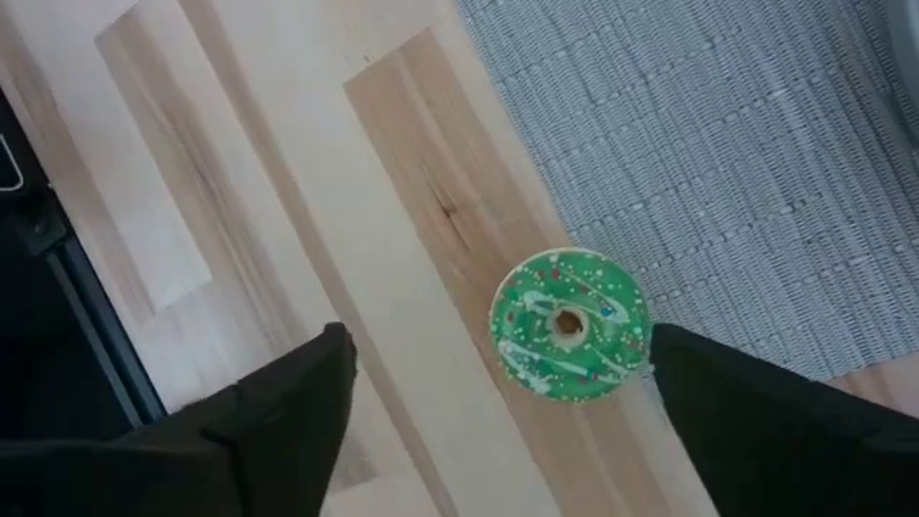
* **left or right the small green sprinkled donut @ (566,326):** Right
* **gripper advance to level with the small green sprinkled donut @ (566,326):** 3.2 centimetres
